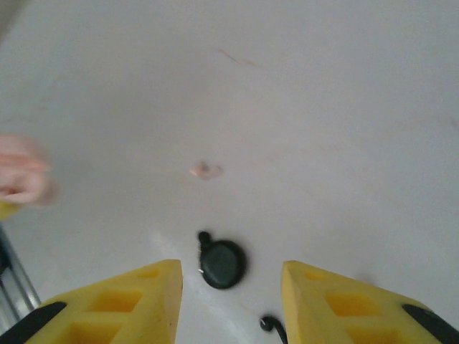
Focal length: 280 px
Left or right: where is the pink earbud located at column 205, row 170 relative to the jaws? -> Left.
how far forward along the approach axis is the black case located at column 222, row 263 relative to the finger tips
Spell it out. -> One hundred thirty-eight millimetres.
Depth reading at the pink earbud located at column 205, row 170? Spell it out. -> Three hundred nineteen millimetres.
For alignment with the black case located at column 222, row 263, what lateral step should the arm take? Spell it out. -> Left by eight millimetres.
